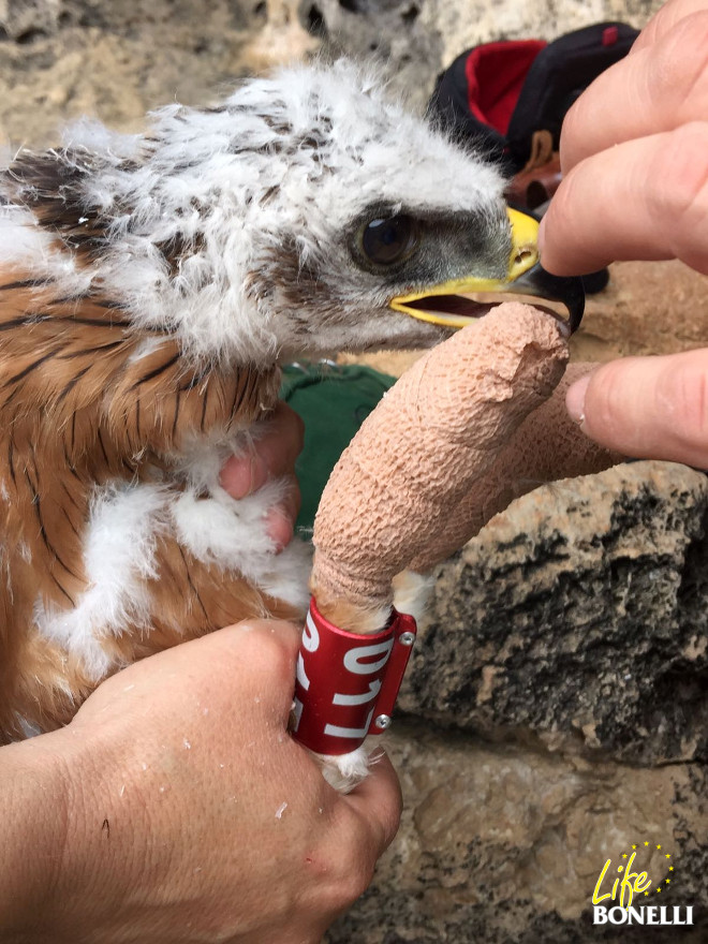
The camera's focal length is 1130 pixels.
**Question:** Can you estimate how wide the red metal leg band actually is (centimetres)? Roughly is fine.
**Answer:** 2

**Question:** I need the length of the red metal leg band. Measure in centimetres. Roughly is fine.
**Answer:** 3

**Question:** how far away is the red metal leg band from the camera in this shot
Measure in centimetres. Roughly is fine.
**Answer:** 23

